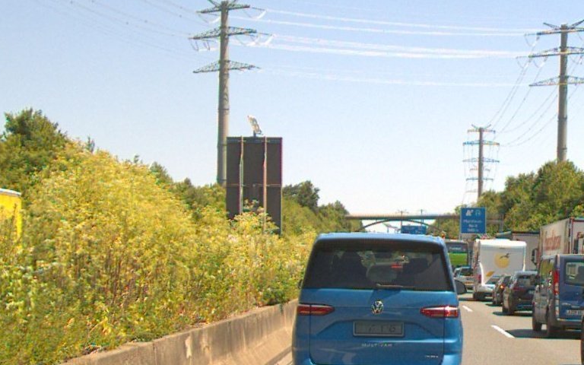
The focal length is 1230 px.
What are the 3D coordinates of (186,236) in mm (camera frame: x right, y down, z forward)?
(-1183, 597, 14197)

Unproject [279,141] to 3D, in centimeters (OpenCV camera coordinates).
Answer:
(-27, -87, 2815)

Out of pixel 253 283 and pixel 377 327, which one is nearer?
pixel 377 327

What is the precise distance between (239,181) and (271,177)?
727 mm

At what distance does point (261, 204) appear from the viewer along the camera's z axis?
2809 centimetres

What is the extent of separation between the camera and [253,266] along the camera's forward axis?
20.8 metres

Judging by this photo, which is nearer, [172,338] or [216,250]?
[172,338]

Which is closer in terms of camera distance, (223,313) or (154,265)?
(154,265)

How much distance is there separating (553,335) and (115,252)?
19.1 metres

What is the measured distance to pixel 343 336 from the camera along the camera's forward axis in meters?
13.0

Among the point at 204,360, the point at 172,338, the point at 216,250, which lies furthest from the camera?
the point at 216,250

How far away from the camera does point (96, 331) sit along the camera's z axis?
408 inches

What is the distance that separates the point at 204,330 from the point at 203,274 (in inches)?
29.2

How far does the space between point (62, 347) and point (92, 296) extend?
1212mm

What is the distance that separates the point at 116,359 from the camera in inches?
400

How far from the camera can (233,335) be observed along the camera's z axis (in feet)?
54.5

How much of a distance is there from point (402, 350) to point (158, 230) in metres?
2.79

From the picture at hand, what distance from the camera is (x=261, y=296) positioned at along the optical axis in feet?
69.9

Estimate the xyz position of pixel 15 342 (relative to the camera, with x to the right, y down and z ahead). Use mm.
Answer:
(-1795, 1005, 8309)

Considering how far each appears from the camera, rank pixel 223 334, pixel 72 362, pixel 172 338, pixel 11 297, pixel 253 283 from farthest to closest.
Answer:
1. pixel 253 283
2. pixel 223 334
3. pixel 172 338
4. pixel 11 297
5. pixel 72 362

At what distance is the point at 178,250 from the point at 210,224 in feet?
10.9

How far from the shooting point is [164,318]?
1233 cm

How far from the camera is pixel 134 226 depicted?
37.0ft
